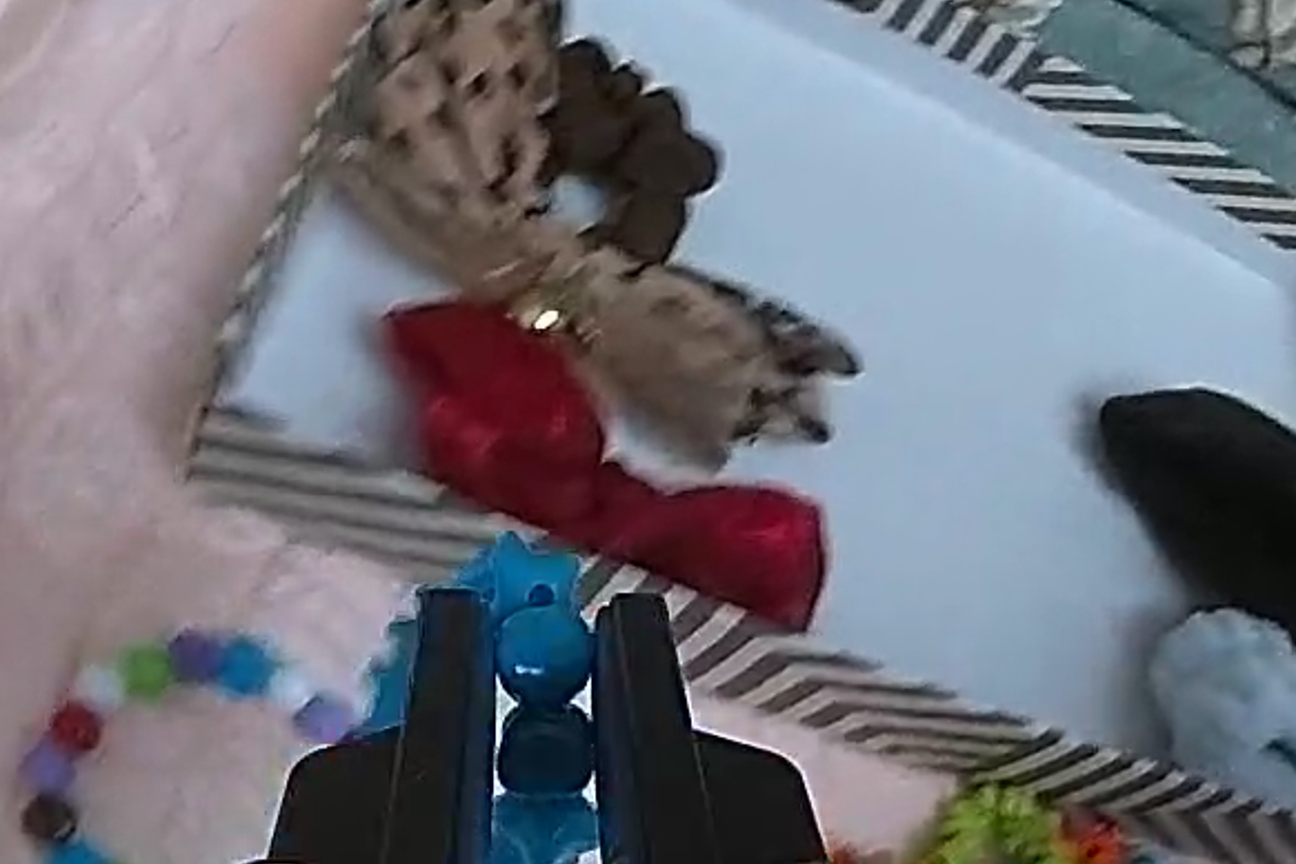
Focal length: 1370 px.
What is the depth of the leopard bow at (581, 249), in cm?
30.9
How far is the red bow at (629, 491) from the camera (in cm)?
29.6
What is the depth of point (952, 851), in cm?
26.8
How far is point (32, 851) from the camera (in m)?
0.211
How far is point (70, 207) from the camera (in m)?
0.281
